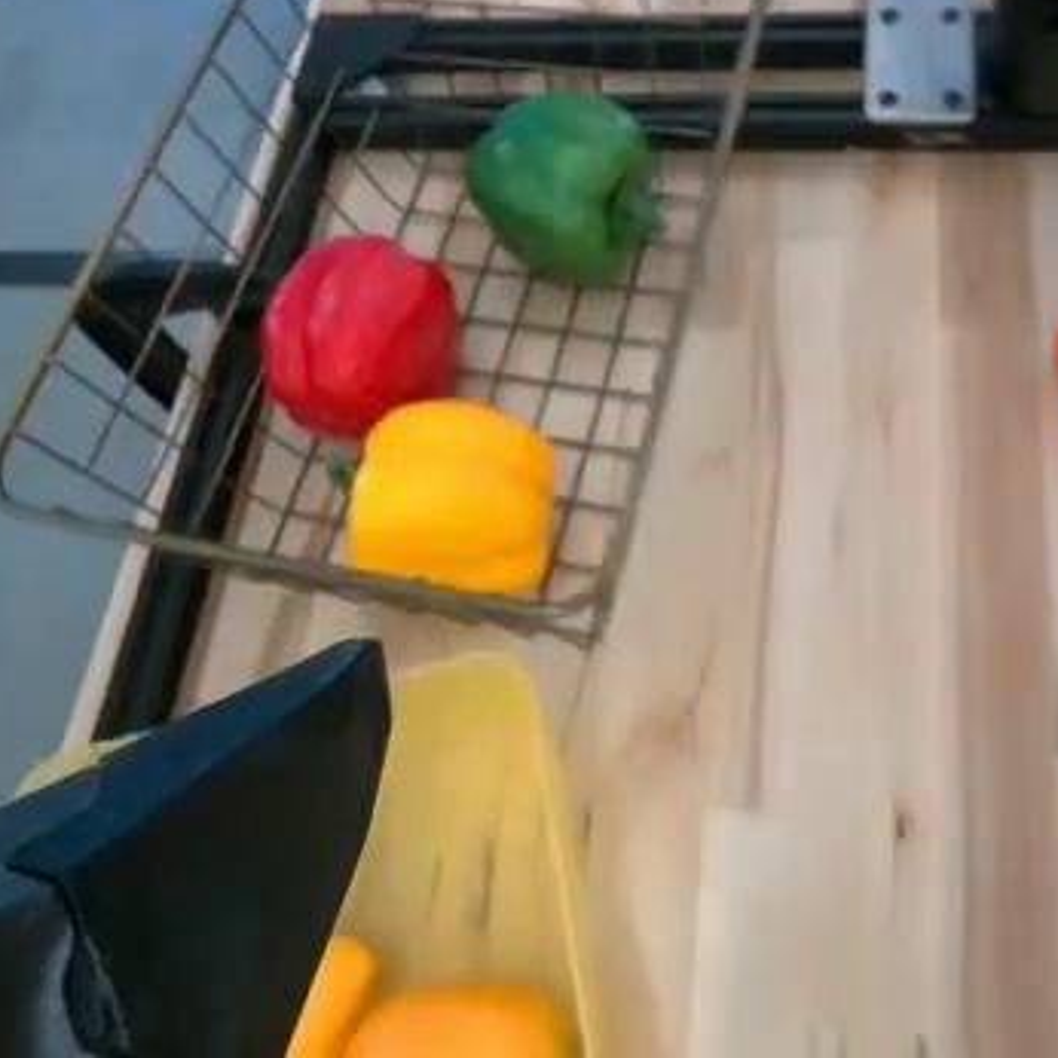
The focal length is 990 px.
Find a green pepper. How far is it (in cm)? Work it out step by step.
Position in the image: (561, 160)
Opposite edges: (497, 122), (642, 244)
Apparent size = √((642 − 497)² + (244 − 122)²) = 189 px
True size ≈ 8.2 cm
Distance = focal length × true size / apparent size = 990 × 8.2 / 189 = 43.0 cm
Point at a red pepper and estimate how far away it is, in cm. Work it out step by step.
Position in the image: (362, 319)
Opposite edges: (362, 236), (362, 435)
Apparent size = 435 − 236 = 199 px
True size ≈ 8.3 cm
Distance = focal length × true size / apparent size = 990 × 8.3 / 199 = 41.3 cm
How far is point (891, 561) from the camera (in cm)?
41.0
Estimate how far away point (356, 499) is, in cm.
36.6
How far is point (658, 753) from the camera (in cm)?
38.9
